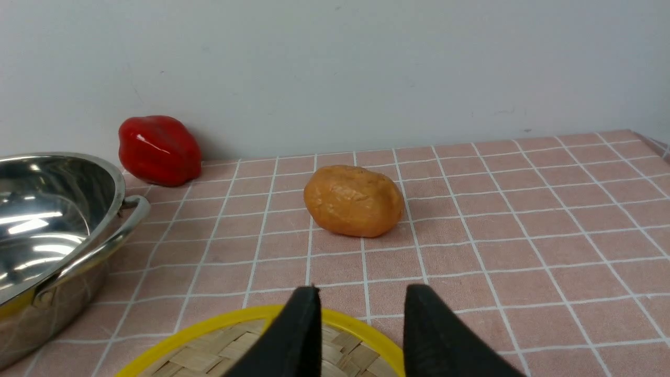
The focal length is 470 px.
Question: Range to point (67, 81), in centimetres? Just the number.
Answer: 51.6

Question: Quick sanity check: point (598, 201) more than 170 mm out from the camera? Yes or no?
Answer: Yes

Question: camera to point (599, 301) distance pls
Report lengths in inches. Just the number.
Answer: 12.6

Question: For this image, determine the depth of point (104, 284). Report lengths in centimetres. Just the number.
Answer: 37.0

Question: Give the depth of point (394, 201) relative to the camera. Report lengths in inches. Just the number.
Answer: 14.8

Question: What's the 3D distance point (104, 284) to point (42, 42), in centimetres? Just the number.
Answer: 28.8

